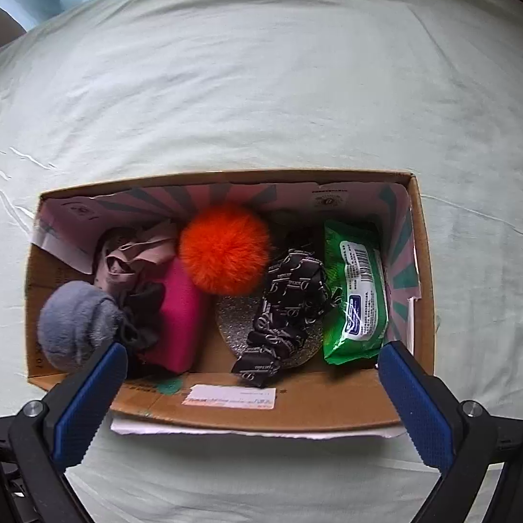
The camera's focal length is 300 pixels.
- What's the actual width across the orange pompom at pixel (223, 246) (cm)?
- That'd be about 6.6 centimeters.
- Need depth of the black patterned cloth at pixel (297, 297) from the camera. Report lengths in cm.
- I'd estimate 20.3 centimeters.
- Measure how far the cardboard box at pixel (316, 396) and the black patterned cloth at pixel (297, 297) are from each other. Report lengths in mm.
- That's roughly 72 millimeters.
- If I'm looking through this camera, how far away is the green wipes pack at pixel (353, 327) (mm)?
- That's 197 millimeters.
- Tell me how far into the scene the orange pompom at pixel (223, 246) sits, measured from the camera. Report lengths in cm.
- I'd estimate 20.2 centimeters.
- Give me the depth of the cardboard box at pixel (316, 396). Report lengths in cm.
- Maybe 19.0 centimeters.
